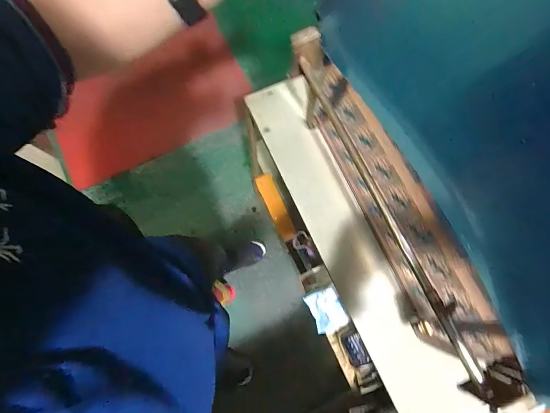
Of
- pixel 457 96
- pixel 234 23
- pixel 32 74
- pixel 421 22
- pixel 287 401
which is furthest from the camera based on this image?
pixel 234 23

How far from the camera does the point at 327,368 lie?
124.4 centimetres

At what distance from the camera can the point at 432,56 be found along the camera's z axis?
606 mm

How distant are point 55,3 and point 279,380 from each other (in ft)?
4.438

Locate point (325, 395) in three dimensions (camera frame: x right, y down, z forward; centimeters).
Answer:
(19.6, 72.5, 116.3)

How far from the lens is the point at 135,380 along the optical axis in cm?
24.2

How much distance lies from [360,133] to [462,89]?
13.86 inches

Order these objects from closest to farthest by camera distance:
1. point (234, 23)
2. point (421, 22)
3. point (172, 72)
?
point (421, 22)
point (234, 23)
point (172, 72)

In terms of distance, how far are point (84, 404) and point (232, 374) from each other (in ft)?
4.114

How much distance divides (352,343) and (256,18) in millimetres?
1449

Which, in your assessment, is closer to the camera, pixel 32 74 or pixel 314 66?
pixel 32 74

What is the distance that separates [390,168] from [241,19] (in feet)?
4.458

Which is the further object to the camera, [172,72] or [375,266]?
[172,72]

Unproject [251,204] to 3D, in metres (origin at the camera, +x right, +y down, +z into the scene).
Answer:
(-0.112, -0.008, 1.438)

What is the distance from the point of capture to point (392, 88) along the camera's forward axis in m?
0.661

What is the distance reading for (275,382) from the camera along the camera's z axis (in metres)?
1.250

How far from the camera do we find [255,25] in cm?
149.4

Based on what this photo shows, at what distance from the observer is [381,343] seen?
56.3 centimetres

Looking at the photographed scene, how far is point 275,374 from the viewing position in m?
1.275

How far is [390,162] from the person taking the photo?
16.50 inches

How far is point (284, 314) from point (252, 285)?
0.611 feet

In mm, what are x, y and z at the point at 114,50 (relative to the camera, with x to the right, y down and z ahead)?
(-165, -160, 311)

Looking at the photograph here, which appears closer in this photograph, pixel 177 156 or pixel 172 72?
pixel 177 156
